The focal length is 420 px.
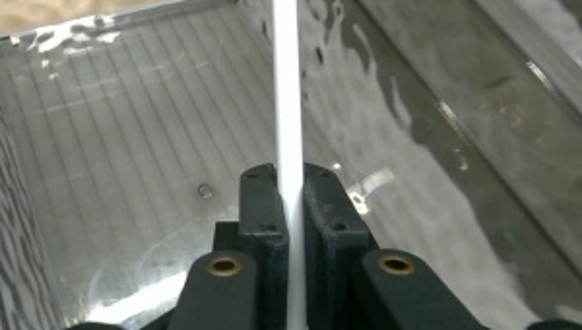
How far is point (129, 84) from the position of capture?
8.61 inches

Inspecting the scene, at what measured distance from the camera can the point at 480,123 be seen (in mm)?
207

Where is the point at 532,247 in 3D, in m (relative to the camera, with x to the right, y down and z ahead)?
(0.078, 0.027, 0.145)

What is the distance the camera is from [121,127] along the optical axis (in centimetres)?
20.5

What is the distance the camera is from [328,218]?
0.082 meters

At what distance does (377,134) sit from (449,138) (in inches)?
1.54

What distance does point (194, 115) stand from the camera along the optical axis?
0.218m

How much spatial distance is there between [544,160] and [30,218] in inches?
8.52

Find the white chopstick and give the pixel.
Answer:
[286, 82]

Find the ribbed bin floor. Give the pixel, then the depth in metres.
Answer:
(109, 140), 0.200 metres

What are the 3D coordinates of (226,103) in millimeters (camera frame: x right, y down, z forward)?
(-36, -33, 226)

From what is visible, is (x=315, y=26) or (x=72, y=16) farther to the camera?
(x=72, y=16)

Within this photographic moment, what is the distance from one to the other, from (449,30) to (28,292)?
7.97 inches

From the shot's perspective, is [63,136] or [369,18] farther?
[63,136]

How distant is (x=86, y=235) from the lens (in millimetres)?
176

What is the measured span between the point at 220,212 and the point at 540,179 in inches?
5.51

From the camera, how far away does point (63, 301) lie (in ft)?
0.528

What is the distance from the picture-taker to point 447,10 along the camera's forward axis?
201 mm

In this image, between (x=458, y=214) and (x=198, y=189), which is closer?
(x=458, y=214)
